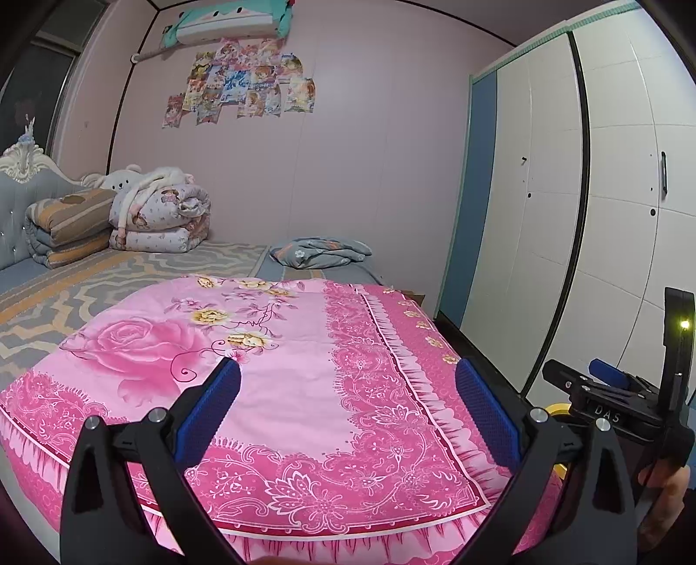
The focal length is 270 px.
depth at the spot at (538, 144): 3 feet
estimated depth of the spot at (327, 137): 5 feet
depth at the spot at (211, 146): 5 feet
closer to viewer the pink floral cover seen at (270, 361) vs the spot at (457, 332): the pink floral cover seen at (270, 361)
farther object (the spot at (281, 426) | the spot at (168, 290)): the spot at (168, 290)
